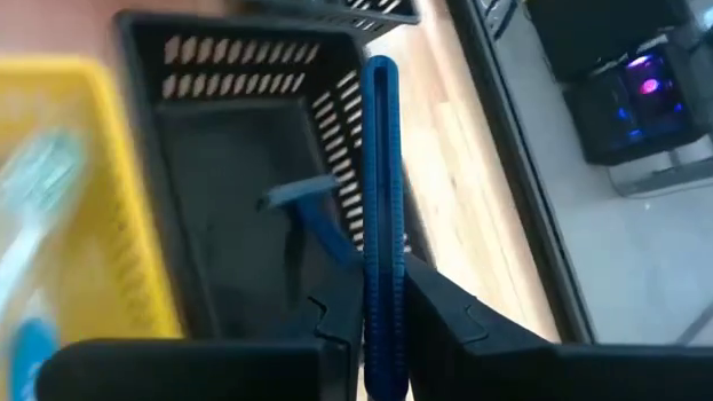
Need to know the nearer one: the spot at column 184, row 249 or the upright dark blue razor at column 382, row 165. The upright dark blue razor at column 382, row 165
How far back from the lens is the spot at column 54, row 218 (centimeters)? 11.9 cm
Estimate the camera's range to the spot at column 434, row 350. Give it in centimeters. 7.1 cm
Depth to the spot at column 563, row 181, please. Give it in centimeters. 206.2 cm
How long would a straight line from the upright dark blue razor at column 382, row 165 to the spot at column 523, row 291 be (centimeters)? 25.5 cm
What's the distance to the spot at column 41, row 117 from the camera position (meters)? 0.128 m
